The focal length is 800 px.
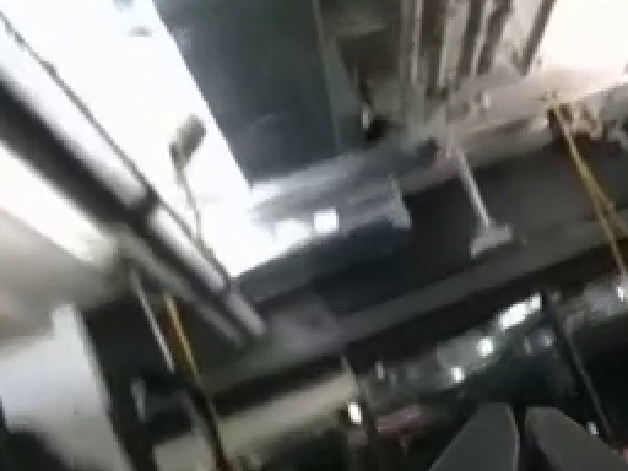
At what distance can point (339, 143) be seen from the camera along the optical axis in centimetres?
339.2

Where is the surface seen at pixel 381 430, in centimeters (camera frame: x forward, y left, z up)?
(496.6, -42.6, -122.7)

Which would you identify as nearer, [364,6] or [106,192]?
[106,192]

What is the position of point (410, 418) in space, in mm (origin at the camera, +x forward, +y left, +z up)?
(4963, -613, -1153)

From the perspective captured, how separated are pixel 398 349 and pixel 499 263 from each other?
86.4cm

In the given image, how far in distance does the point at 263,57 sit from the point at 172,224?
66.6cm

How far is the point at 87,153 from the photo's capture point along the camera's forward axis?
7.169ft

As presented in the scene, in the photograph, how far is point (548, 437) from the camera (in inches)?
3.49

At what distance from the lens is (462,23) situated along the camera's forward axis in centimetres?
361.9

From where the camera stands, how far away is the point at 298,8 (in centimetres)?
238.1

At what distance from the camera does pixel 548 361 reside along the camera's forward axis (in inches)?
193.16

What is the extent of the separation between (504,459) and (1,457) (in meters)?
0.856

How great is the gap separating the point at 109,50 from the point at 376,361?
3.147m

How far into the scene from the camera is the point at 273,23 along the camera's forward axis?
7.941 ft

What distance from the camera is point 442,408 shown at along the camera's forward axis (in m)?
4.948

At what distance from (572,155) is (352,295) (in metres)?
1.753

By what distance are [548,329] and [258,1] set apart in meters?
3.367

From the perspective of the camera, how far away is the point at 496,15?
11.997ft

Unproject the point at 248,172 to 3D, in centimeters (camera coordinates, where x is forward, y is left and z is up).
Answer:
(342.1, 25.1, 25.2)
